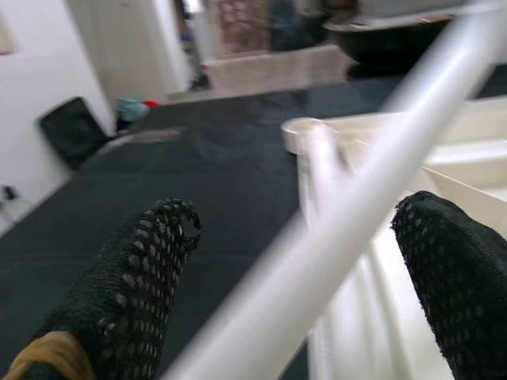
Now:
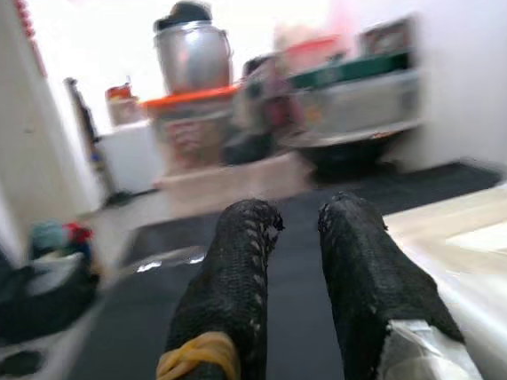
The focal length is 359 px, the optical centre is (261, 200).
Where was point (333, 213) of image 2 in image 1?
on the gripper
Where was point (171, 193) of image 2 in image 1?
[217, 78]
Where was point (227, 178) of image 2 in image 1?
[274, 65]
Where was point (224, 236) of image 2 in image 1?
on the gripper
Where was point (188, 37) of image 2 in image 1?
out of view
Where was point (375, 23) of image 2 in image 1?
out of view
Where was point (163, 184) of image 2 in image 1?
[211, 67]
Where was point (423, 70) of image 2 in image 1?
out of view
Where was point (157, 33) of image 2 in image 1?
out of view
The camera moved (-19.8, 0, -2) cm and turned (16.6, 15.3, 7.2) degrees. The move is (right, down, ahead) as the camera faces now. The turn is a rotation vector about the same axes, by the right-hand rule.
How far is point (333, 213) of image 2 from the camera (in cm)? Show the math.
Match in image 1: it moves with the camera, so can't triangulate
Depth ≈ 8.5 cm
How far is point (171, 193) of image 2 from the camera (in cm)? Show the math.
Match in image 1: (217, 78)
Lens distortion: small
Without the rotation = (217, 78) rotated by (-16.6, -15.3, -7.2) degrees = (110, 195)
Shift in x = 110 - 171 = -61 px
Pixels from centre = 110 - 261 = -151 px
Depth = (focal length × move right - pixels from centre × move ahead) / shift = (359 × (-19.8) - (-151) × (-2)) / (-61) = (-7108.2 - 302) / (-61) = -7410.2 / (-61) = 121.5 cm
